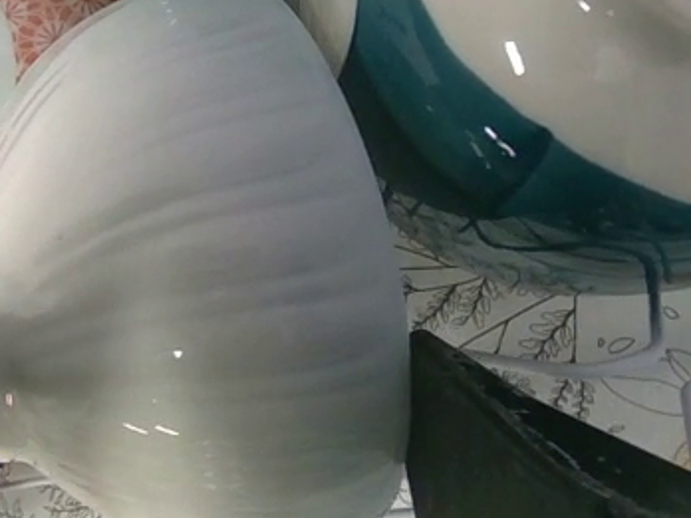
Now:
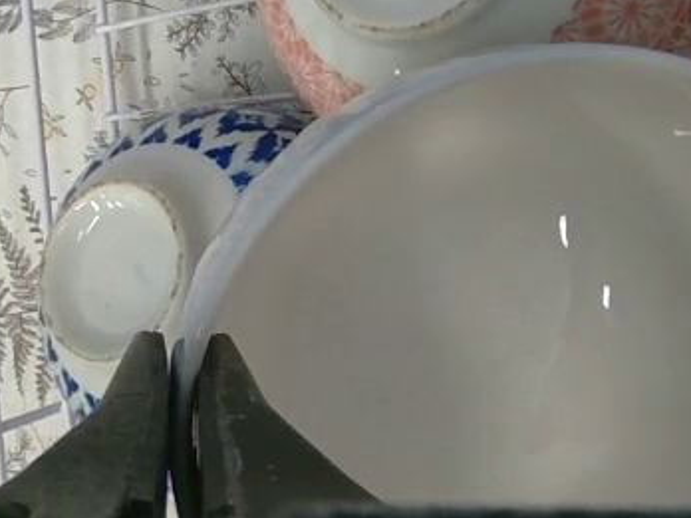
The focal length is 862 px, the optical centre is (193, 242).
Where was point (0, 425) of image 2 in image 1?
out of view
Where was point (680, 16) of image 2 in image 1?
hidden
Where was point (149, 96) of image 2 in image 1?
out of view
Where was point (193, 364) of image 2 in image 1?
on the gripper
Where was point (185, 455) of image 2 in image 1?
on the gripper
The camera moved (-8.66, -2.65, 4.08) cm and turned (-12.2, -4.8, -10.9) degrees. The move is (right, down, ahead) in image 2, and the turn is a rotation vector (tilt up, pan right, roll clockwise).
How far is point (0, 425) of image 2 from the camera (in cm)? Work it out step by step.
Match in image 1: out of view, so can't triangulate
Estimated depth ≈ 37.6 cm
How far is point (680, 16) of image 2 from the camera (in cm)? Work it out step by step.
Match in image 1: hidden, so can't triangulate
Estimated depth ≈ 16.8 cm
